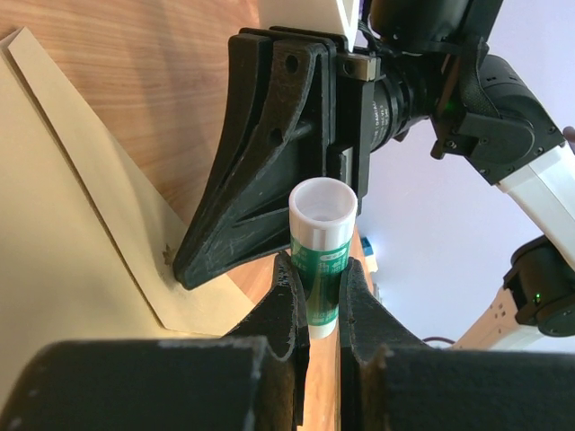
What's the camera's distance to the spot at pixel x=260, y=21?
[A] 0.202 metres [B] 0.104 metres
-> A
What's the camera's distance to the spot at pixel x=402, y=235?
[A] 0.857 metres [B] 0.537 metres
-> A
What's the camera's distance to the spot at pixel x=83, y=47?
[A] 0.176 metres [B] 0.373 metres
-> A
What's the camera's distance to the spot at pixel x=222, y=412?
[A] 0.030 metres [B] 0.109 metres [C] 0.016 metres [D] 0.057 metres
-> A
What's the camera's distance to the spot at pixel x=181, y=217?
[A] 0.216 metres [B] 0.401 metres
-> A
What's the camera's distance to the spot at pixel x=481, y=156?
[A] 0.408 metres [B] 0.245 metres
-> B
